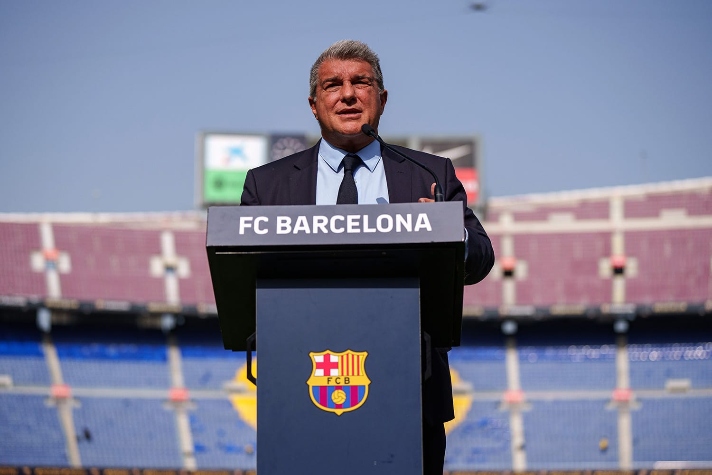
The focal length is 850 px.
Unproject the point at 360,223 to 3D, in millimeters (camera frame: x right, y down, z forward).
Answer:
(8, -28, 1782)

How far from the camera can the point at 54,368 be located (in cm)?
1908

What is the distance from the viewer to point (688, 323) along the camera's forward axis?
1909 cm

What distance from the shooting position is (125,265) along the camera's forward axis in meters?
20.7

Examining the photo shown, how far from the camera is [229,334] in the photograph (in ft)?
6.95

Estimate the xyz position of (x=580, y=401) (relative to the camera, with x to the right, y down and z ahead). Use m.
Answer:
(4.88, 3.56, 18.39)

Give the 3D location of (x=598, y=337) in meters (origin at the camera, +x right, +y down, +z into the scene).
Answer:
(5.50, 2.28, 19.23)

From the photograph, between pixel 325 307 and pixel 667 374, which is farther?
pixel 667 374

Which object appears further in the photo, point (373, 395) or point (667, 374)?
point (667, 374)

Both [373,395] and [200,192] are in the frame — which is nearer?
[373,395]

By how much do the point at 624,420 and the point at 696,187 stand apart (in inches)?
243

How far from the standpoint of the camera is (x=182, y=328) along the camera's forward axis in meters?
19.9

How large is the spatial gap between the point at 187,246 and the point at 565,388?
966 cm

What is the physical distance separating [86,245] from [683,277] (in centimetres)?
1426

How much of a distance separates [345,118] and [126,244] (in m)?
19.4

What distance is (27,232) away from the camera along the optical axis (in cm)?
2080

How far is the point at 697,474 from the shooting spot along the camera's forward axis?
15086mm

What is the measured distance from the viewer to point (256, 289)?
1920 millimetres

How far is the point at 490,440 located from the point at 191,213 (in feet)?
34.9

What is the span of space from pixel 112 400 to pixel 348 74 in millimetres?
17857

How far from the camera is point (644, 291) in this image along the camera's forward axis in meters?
19.7
